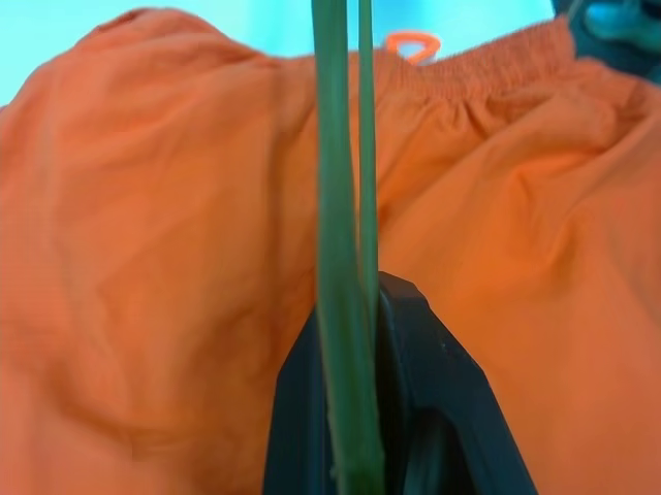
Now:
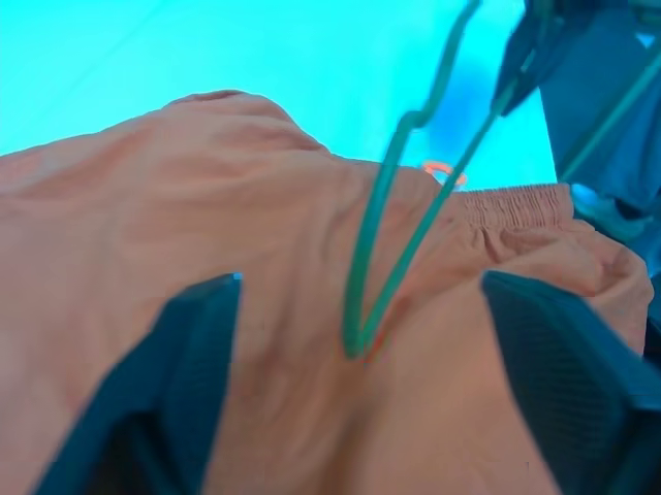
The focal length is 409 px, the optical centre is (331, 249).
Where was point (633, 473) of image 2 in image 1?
on the gripper
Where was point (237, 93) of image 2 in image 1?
[143, 11]
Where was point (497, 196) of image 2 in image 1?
[478, 56]
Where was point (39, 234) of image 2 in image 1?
out of view
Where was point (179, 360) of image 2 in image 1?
on the gripper
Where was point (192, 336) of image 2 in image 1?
on the gripper
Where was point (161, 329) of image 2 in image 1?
on the gripper
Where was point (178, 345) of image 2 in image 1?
on the gripper
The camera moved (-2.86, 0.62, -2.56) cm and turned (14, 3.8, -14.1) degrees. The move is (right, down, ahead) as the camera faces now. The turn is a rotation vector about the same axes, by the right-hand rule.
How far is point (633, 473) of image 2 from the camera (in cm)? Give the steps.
Match in image 1: it moves with the camera, so can't triangulate
Depth by eye ≈ 6.0 cm
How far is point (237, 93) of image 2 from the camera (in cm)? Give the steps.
Match in image 1: (143, 11)
Lens distortion: small
Corrected for the turn = (143, 11) rotated by (-14, -3.8, 14.1) degrees = (180, 88)
Parallax in x = 180 − 237 = -57 px
Pixels from centre = 180 − 331 = -151 px
Depth = (focal length × move right − pixels from centre × move ahead) / parallax = (409 × (-2.86) − (-151) × (-2.56)) / (-57) = (-1169.74 − 386.56) / (-57) = -1556.3 / (-57) = 27.3 cm
